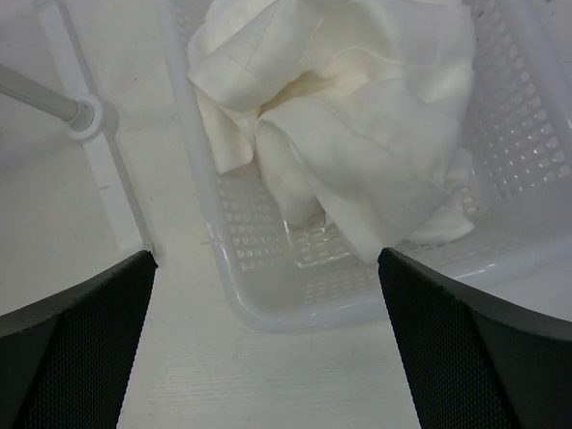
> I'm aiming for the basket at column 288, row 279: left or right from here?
right
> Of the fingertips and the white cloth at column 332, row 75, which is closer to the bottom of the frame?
the fingertips
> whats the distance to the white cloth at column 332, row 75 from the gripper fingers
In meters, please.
0.205 meters
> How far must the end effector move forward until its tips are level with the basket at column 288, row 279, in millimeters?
83 millimeters
